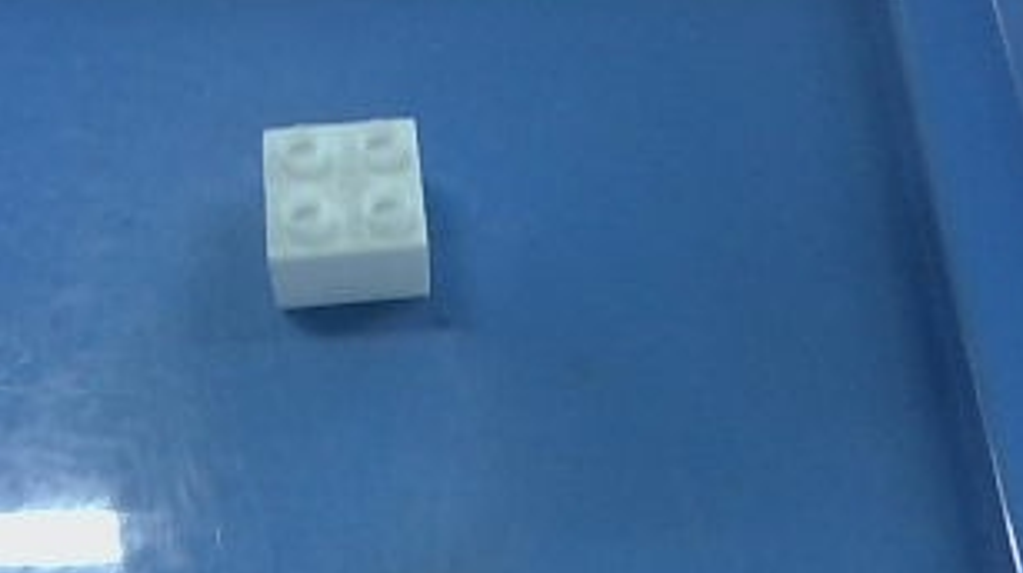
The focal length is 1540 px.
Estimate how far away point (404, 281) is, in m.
0.311
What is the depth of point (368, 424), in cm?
30.4
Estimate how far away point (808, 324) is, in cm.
31.8
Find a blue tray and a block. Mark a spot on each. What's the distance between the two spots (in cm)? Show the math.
Blue tray: at (88, 571), depth ≈ 28.8 cm
Block: at (338, 184), depth ≈ 30.8 cm
Offset across the image ≈ 8.6 cm
Depth offset = 30.8 - 28.8 = 2.0 cm
Total distance = √(offset across the image² + depth offset²) = √(8.6² + 2.0²) = 8.8 cm
